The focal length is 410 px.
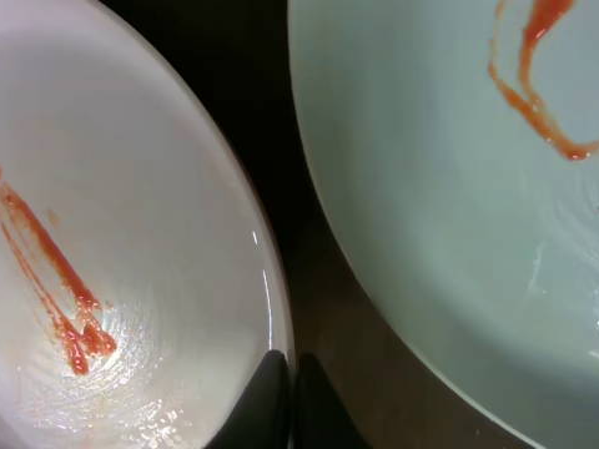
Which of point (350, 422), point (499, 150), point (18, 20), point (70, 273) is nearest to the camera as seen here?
point (350, 422)

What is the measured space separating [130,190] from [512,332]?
11.2 centimetres

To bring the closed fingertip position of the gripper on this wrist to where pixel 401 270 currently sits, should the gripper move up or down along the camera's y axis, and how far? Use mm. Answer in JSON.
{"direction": "up", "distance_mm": 23}

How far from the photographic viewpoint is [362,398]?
124mm

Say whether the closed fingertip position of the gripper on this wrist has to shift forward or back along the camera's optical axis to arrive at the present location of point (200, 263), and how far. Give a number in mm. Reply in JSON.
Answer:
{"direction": "forward", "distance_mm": 26}

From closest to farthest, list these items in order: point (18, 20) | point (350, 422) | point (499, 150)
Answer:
point (350, 422) → point (499, 150) → point (18, 20)

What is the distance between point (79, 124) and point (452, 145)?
10.6 centimetres

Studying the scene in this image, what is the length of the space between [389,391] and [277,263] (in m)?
0.051

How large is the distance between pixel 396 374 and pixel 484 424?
2.8cm

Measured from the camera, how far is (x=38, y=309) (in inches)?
5.89

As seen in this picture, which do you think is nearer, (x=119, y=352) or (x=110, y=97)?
(x=110, y=97)

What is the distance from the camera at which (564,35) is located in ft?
0.260

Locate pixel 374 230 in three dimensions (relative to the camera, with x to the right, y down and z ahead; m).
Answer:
(0.019, 0.001, 0.103)

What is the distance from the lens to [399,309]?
10.7 centimetres

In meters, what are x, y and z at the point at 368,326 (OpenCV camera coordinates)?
(0.020, 0.029, 0.116)

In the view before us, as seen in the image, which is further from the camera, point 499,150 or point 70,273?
point 70,273

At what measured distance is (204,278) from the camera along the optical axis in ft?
0.399

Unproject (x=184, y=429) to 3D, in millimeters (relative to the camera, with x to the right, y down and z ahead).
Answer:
(-39, 70, 137)

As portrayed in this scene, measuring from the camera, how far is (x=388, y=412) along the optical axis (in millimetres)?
123

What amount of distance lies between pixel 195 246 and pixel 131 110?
0.140ft

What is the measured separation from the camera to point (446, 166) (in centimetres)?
9.3

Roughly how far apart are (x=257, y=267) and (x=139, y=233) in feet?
0.133

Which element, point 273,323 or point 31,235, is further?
point 31,235

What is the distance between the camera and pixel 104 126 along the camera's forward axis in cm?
11.7

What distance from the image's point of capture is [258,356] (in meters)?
0.119

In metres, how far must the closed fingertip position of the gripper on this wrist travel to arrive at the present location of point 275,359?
0.011

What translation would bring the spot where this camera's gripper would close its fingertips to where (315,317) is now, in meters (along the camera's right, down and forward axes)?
(0.007, -0.007, 0.025)
